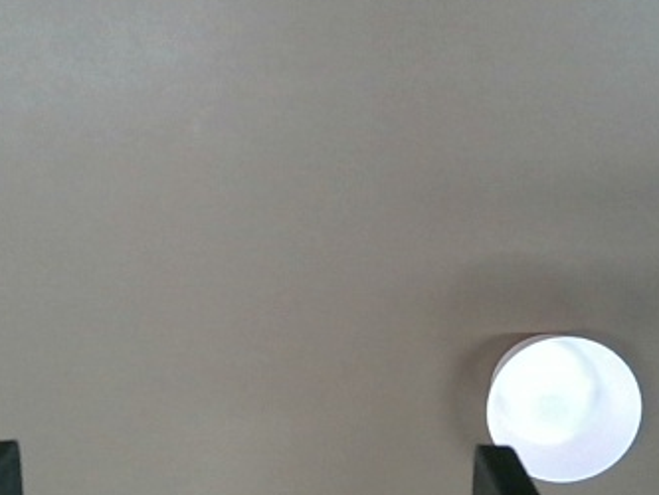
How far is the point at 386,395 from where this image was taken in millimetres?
652

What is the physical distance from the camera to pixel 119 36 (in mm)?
599

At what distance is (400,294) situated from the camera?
0.64 meters

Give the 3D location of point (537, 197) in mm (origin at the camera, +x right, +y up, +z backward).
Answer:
(166, 41, -621)

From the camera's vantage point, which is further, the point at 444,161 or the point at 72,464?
the point at 72,464

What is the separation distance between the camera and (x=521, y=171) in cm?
61.7

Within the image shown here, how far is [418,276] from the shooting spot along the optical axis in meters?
0.63

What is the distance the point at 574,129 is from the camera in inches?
24.04

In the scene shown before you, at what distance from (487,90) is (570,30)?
78 millimetres

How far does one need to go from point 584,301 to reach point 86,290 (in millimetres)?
411

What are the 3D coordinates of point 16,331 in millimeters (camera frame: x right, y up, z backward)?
(-266, -71, -645)

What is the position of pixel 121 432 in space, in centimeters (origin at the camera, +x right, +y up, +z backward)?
(-17.9, -15.8, -66.0)

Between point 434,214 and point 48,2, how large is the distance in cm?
35.4

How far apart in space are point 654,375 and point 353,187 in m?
0.29

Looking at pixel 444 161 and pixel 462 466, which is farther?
pixel 462 466

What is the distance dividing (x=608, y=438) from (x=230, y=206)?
14.05 inches

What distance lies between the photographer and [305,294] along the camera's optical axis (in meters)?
0.64

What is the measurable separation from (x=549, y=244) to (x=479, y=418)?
0.16m

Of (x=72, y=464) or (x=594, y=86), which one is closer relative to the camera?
(x=594, y=86)

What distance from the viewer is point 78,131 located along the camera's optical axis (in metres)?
0.61

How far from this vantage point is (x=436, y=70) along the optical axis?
603mm
